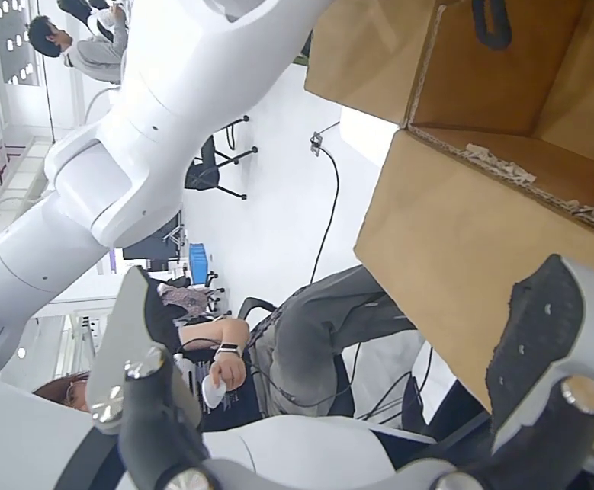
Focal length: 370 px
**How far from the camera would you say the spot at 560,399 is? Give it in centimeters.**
Somewhere near 6.1 centimeters.

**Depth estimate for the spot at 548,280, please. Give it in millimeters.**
About 79 millimeters.

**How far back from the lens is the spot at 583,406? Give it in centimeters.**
Approximately 5.9 centimeters.

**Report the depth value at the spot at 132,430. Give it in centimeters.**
7.3 centimeters, roughly.

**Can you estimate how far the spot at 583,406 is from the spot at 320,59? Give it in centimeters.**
35.5 centimeters

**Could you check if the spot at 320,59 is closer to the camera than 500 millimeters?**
yes

